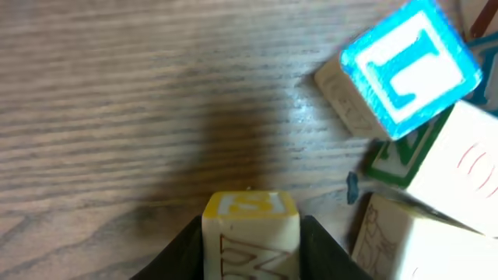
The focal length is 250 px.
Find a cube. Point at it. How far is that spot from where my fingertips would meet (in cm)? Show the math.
Where the fingertips would meet: pixel (247, 230), depth: about 9.5 cm
Cube: pixel (403, 72), depth: about 6.9 cm
Ahead = object depth - fingertip depth = 6.9 - 9.5 = -2.6 cm
Right of the fingertips: about 4.3 cm
Down from the fingertips: about -5.3 cm
Total distance = sqrt(ahead^2 + right^2 + down^2) = sqrt((-2.6)^2 + 4.3^2 + (-5.3)^2) = 7.3 cm
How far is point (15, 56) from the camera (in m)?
0.10
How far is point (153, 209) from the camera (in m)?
0.11
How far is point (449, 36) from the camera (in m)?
0.07
